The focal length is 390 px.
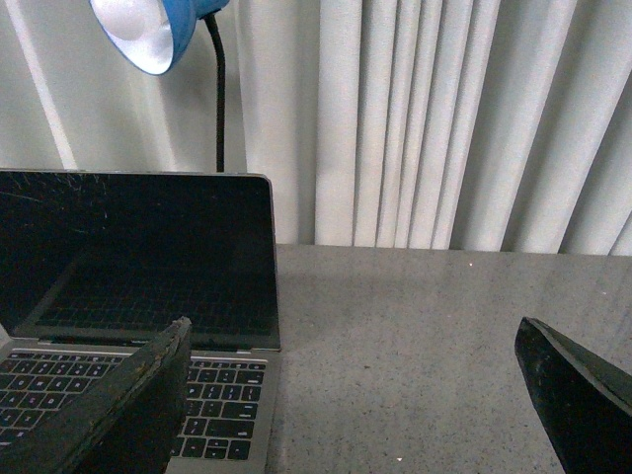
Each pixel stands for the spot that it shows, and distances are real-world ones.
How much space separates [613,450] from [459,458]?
30.9cm

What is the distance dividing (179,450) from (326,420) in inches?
5.14

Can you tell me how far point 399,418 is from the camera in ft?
1.207

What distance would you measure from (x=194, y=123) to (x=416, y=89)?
0.302 metres

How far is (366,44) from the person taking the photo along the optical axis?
466 millimetres

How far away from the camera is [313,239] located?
664mm

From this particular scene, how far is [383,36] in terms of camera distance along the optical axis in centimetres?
45.4

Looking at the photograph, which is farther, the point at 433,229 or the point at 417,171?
the point at 433,229

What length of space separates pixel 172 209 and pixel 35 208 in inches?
4.55

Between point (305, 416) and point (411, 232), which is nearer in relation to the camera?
point (305, 416)

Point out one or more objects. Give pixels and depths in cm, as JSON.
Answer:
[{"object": "blue-shaded lamp", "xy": [162, 30], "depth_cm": 35.4}]

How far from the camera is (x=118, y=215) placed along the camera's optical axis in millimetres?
326

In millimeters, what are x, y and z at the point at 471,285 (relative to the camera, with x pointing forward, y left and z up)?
(548, -216, -62)

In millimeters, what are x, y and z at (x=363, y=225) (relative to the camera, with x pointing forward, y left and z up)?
(613, -73, 25)

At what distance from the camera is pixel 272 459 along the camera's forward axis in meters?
0.331

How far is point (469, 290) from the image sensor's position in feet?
1.761

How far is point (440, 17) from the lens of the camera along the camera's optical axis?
1.461ft

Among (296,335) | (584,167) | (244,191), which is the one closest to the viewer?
(244,191)
